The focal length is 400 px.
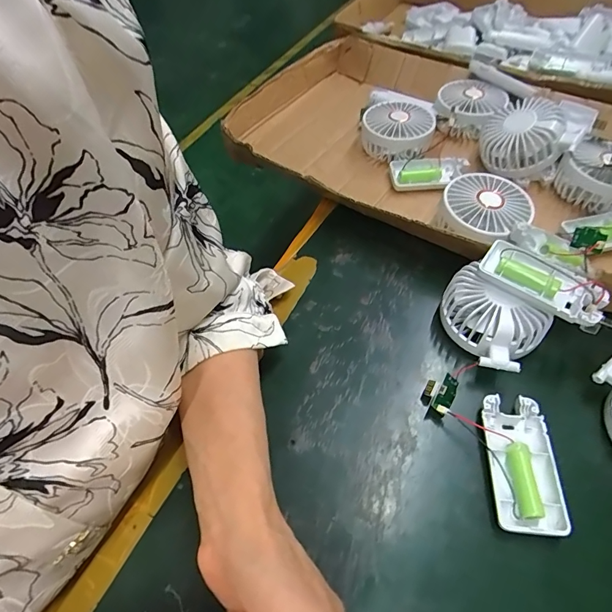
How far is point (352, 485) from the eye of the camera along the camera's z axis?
29.4cm

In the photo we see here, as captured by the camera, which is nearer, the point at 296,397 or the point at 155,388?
the point at 155,388

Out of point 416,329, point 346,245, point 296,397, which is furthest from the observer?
point 346,245

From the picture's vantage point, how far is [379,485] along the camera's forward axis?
29.3 centimetres

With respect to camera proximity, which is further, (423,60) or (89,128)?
(423,60)

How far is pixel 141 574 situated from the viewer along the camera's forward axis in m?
0.265

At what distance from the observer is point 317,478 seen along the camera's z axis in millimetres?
298

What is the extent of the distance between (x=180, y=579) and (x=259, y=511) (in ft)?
0.341

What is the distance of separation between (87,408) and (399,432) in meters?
0.219

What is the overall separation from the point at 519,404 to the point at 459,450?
0.059 metres

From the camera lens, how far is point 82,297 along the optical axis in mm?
192

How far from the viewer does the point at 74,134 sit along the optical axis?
0.515ft

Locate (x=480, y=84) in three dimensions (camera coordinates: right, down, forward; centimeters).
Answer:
(23.0, -29.3, 53.3)

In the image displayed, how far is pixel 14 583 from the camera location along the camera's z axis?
0.214m

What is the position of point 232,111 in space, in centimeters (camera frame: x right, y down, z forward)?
(-9.3, -24.7, 51.3)

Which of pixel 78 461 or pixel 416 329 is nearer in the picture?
pixel 78 461

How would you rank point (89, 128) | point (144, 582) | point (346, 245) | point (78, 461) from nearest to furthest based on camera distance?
point (89, 128)
point (78, 461)
point (144, 582)
point (346, 245)

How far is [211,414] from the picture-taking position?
0.848ft

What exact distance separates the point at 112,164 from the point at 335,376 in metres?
0.238

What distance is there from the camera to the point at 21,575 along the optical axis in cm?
21.6

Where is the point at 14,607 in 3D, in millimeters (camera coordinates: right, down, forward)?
(-154, 159, 214)

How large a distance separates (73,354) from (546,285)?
0.334 metres

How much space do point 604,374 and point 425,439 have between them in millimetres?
147
